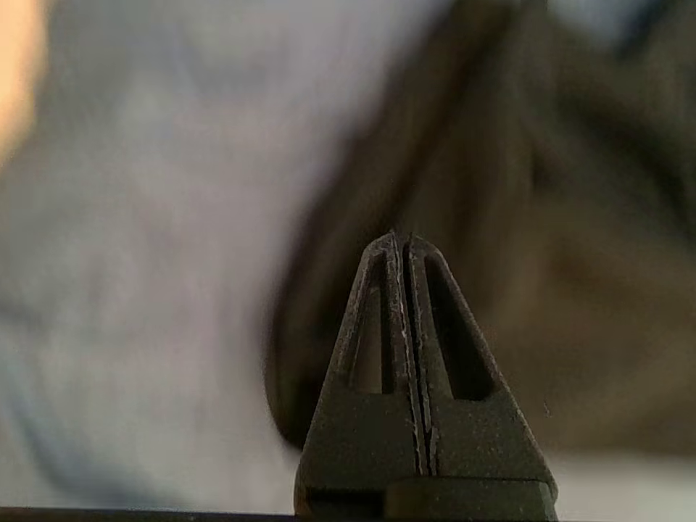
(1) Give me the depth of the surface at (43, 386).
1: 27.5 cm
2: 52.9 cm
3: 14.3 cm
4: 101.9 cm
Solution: 1: 27.5 cm
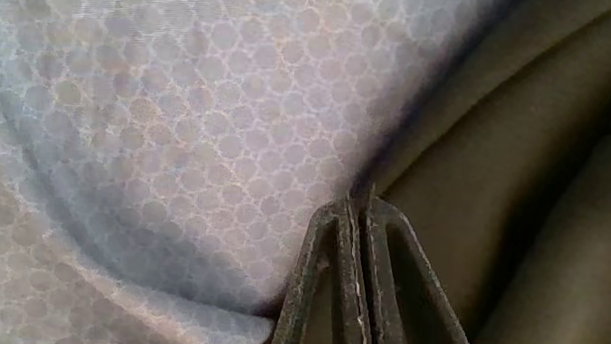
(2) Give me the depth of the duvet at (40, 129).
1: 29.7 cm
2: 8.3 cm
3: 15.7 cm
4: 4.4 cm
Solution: 3: 15.7 cm
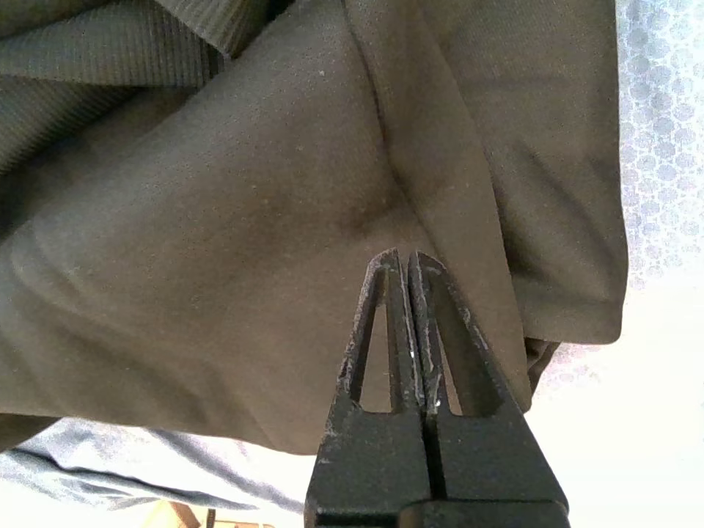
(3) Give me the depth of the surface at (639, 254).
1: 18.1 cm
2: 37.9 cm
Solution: 1: 18.1 cm
